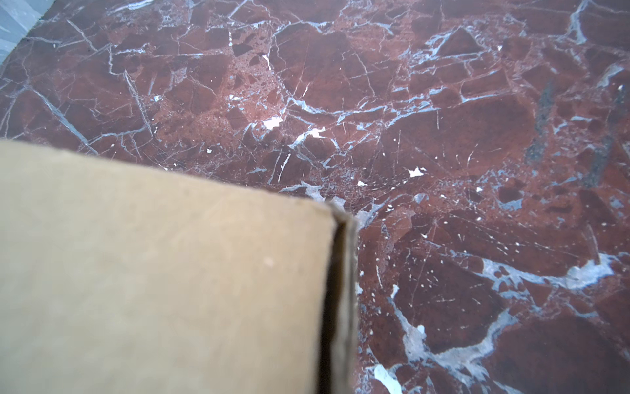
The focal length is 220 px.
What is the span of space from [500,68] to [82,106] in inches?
20.74

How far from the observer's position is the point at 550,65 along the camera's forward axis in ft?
0.717

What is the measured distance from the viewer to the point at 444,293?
6.71 inches

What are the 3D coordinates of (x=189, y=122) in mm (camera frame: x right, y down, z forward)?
(-144, -87, 273)

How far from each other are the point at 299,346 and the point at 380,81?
25.3cm

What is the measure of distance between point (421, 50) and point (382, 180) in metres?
0.159

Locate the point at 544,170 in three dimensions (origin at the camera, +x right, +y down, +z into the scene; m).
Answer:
(0.202, -0.022, 0.188)

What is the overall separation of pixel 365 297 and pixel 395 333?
0.031m

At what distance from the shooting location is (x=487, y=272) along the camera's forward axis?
170 mm

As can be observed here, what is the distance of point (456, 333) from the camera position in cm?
16.1

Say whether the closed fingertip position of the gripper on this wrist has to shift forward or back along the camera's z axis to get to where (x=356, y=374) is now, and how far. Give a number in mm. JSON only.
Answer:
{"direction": "forward", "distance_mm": 68}

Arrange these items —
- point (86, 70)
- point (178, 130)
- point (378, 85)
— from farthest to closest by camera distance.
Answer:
point (86, 70), point (178, 130), point (378, 85)

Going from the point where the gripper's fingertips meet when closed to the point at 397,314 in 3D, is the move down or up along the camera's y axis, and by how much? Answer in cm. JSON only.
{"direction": "down", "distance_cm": 3.3}

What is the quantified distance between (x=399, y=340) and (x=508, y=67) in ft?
0.883

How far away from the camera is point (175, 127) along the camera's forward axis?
0.898 ft

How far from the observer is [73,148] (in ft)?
0.960

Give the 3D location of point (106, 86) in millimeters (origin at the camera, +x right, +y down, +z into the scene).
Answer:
(-293, -154, 324)

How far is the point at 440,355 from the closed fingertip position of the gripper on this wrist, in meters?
0.128

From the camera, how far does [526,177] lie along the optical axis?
18.8 cm

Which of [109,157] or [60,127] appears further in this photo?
[60,127]

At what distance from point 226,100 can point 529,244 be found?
1.067 ft

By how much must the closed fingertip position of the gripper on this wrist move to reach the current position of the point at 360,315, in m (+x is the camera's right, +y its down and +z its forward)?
(0.044, 0.035, 0.080)

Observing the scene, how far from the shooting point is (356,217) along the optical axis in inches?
7.89

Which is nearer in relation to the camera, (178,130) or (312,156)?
(312,156)

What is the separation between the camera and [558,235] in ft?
0.560

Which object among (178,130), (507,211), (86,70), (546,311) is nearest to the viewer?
(546,311)

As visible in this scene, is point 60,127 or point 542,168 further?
point 60,127
